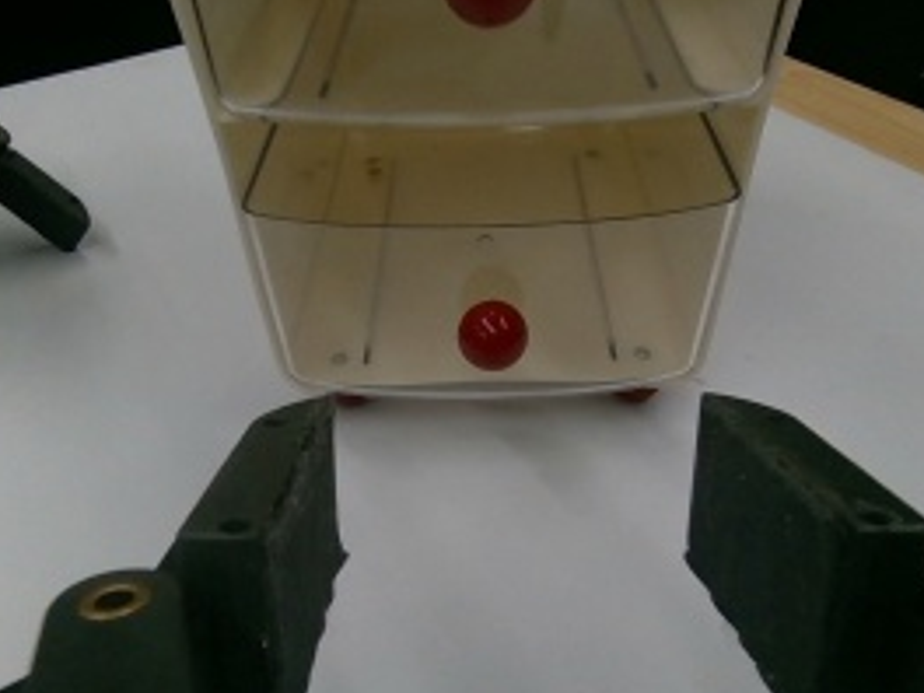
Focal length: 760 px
The overall length of the bottom drawer works out to 121 millimeters.
From the lens, the bottom drawer is about 200 millimeters away.
